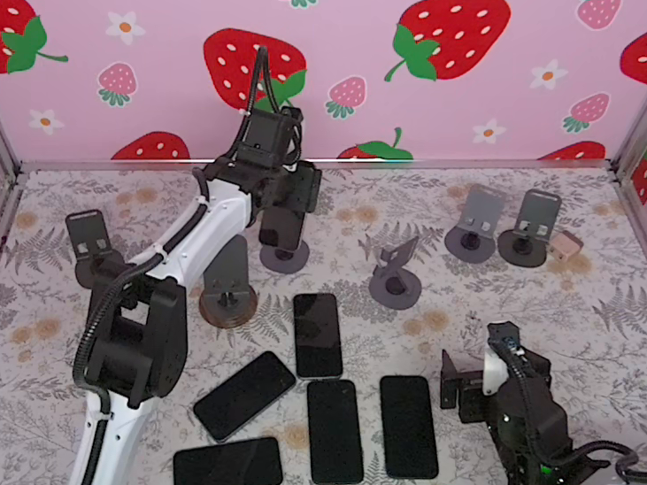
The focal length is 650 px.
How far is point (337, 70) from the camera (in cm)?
112.2
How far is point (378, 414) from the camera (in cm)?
91.8
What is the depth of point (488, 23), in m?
1.05
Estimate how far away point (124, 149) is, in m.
1.25
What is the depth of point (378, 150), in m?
1.25
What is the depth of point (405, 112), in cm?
117.0
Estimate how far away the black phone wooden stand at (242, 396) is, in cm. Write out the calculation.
Edge pixels: (202, 426), (282, 366)
Actual span ≈ 14.2 cm
Span in pixels = √((282 - 202)² + (426 - 366)²) = 100 px
Depth = focal length · actual span / span in pixels = 650 · 14.2 / 100 = 92.3 cm
